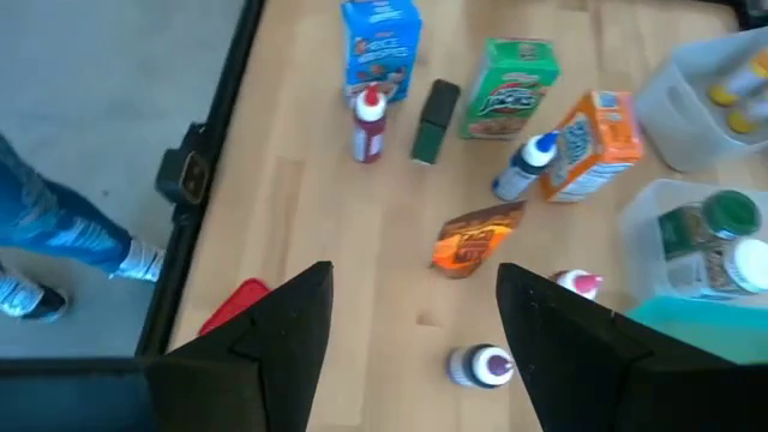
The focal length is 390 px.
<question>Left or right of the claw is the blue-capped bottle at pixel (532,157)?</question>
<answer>right</answer>
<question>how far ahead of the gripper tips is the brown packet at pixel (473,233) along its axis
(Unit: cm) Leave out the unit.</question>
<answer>22.3</answer>
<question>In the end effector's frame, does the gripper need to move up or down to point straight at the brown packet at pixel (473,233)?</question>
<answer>down</answer>
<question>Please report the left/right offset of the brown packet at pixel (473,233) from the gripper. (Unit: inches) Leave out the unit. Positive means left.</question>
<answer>-2.8</answer>
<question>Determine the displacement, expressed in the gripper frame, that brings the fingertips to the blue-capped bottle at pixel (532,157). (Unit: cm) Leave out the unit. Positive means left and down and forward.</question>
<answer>[-13.4, 2.6, 27.6]</answer>
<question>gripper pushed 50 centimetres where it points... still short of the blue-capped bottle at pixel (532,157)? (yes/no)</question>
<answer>no</answer>
